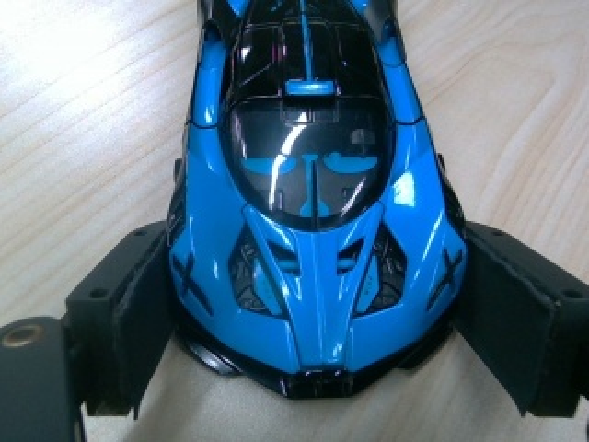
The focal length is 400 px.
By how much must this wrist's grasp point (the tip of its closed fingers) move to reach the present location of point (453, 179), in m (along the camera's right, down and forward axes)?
(0.046, -0.019, 0.015)

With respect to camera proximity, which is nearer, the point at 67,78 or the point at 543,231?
the point at 543,231

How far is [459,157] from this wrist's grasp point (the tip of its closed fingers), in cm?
6.0

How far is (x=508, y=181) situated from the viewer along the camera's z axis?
0.128m

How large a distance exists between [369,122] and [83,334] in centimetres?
6.7

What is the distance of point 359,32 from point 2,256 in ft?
0.371

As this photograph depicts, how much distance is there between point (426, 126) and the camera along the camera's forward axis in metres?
0.092

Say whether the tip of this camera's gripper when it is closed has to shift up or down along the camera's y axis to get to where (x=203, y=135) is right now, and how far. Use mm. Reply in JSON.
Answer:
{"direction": "up", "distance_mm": 25}

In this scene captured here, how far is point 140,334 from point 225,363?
1.00 inches

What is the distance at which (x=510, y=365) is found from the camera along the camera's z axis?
7.2 cm

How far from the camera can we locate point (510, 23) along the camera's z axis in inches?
6.71

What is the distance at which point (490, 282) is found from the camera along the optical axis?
0.251 ft

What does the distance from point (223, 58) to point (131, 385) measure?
0.245 ft

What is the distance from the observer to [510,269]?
0.072 m

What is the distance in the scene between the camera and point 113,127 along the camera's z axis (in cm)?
13.3

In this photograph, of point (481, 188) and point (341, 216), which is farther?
point (481, 188)

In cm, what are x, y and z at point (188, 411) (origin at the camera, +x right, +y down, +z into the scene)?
(-2.5, 4.4, 9.1)

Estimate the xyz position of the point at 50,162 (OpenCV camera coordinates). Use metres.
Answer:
(-0.079, -0.019, 0.124)

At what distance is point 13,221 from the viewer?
0.113 meters

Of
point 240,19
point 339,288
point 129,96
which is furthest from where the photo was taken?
point 129,96

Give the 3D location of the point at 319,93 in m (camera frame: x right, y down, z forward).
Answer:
(0.005, -0.027, 0.085)

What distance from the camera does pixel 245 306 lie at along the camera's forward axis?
76 mm

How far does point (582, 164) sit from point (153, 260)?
0.136m

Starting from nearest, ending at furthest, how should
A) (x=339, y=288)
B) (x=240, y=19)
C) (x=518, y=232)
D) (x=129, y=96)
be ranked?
(x=339, y=288) → (x=240, y=19) → (x=518, y=232) → (x=129, y=96)

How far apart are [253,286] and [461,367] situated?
0.189 ft

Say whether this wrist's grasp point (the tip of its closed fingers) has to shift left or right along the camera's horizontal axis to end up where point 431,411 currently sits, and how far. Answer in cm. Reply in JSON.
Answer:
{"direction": "right", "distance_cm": 2.8}

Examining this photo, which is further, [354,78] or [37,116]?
[37,116]
